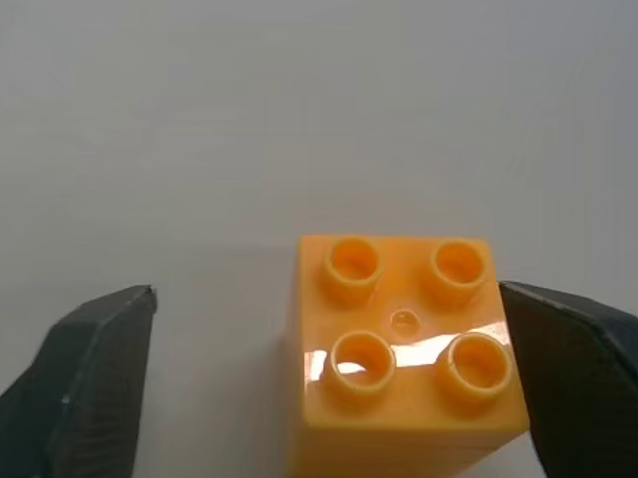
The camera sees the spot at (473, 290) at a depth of 0.090 m.
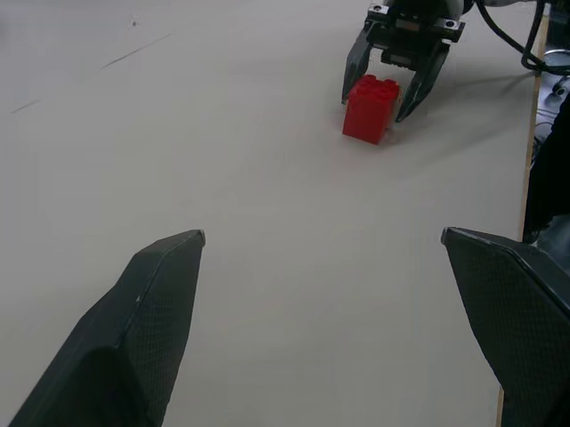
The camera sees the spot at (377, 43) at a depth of 0.288 m.
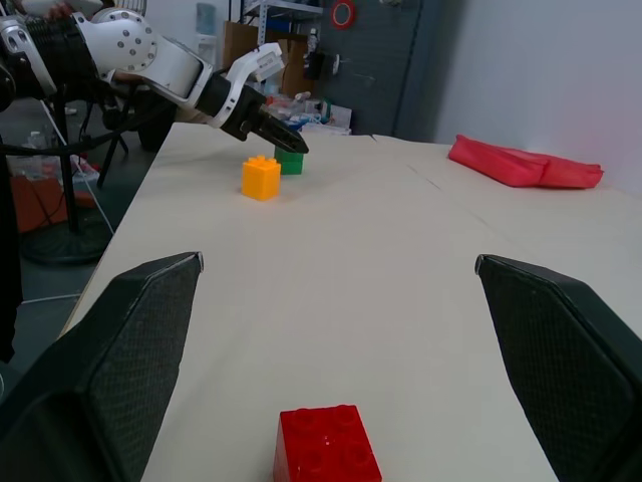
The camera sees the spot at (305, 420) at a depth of 0.143 m.
